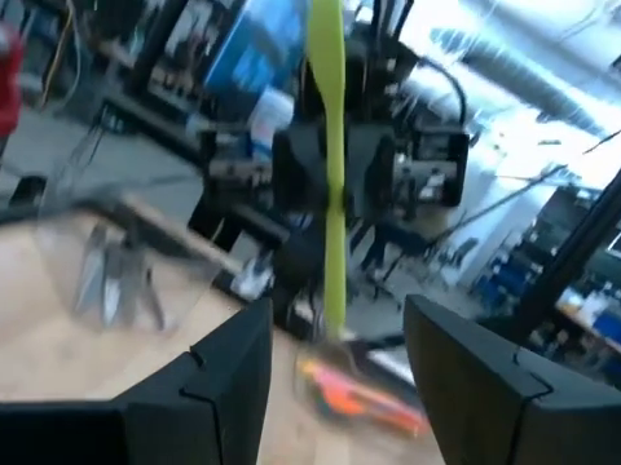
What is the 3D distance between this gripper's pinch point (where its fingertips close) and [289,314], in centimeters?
65.4

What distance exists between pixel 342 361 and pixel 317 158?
540 mm

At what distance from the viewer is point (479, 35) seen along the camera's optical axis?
13.461ft

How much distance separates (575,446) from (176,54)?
119.0 centimetres

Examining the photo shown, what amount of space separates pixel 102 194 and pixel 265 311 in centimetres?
76.8

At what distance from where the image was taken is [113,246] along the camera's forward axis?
24.89 inches

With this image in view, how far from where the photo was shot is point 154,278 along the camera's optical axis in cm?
62.6

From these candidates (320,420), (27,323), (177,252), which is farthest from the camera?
(177,252)

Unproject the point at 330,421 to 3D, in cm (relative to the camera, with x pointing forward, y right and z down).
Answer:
(56.5, 2.7, 25.7)

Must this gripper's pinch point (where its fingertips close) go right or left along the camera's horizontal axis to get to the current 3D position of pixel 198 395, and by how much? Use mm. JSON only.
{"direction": "left", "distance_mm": 22}

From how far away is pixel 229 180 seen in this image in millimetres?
302

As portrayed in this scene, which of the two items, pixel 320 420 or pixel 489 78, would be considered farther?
pixel 489 78

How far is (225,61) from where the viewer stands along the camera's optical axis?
1010mm

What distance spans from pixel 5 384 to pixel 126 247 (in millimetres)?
330

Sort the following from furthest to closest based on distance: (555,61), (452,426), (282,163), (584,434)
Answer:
1. (555,61)
2. (282,163)
3. (452,426)
4. (584,434)

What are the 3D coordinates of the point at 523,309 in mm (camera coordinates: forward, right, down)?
(696, 349, 127)

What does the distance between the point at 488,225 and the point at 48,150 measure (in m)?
4.547

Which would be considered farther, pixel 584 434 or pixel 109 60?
pixel 109 60

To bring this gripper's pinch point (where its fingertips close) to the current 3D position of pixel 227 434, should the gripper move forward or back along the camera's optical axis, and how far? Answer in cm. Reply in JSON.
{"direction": "back", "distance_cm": 4.5}

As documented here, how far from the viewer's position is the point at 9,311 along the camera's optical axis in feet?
1.358

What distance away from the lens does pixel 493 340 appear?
7.8 centimetres

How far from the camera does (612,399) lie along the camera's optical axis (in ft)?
0.184

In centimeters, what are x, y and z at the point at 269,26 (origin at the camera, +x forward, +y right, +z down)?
(113.3, -11.1, -56.0)

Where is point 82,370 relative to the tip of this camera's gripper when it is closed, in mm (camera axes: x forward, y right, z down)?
(292, -232, 116)

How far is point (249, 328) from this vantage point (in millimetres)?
84

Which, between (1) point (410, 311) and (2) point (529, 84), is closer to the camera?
(1) point (410, 311)

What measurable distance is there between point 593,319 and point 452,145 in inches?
202.41
